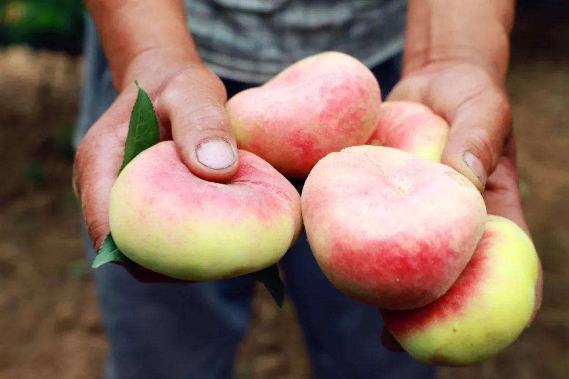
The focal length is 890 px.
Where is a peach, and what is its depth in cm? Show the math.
Location: (203, 216)
Edge pixels: (110, 209), (300, 225)
Apparent size = √((300 − 110)² + (225 − 209)²) = 191 px
Physical size ≈ 7.3 cm
Depth = focal length × physical size / apparent size = 890 × 7.3 / 191 = 34.0 cm
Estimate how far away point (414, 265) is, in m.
0.340
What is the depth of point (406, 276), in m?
0.341
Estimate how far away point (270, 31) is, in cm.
50.4
